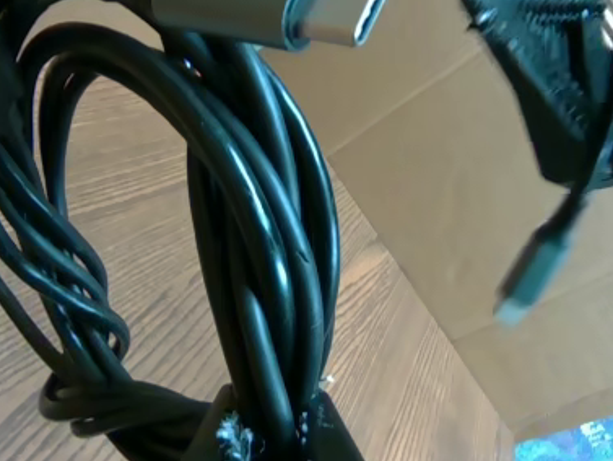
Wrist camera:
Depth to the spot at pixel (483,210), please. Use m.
0.834 m
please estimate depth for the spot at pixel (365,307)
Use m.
0.734 m
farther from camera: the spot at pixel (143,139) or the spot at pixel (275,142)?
the spot at pixel (143,139)
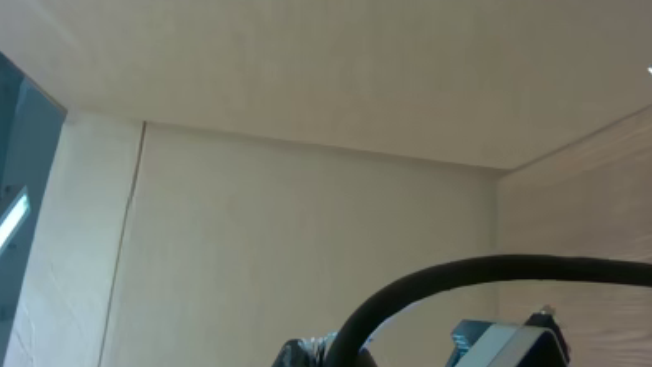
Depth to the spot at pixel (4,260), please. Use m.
3.540 m
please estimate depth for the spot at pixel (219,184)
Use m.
0.960 m
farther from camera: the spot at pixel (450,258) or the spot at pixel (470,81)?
the spot at pixel (450,258)
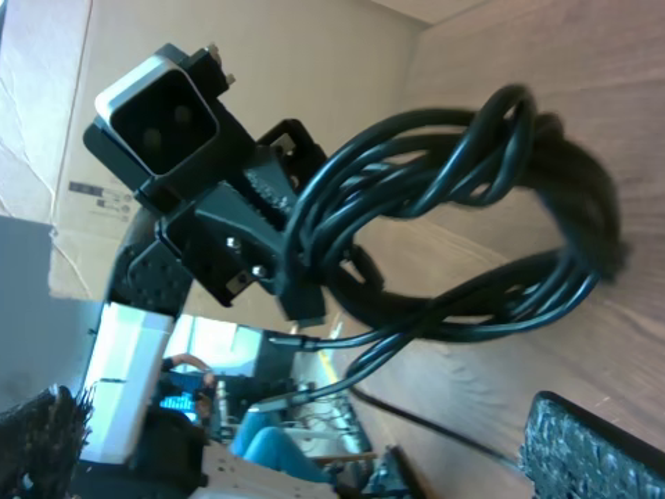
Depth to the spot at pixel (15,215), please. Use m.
0.886 m
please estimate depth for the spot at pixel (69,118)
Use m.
0.876 m
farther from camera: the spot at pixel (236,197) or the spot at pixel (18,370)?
the spot at pixel (18,370)
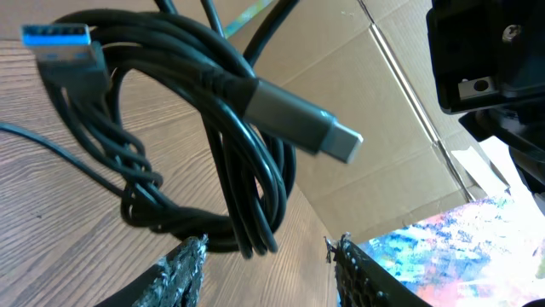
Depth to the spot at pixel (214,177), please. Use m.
0.577 m
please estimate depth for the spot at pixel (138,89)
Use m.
0.515 m
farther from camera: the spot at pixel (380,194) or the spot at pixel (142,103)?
the spot at pixel (380,194)
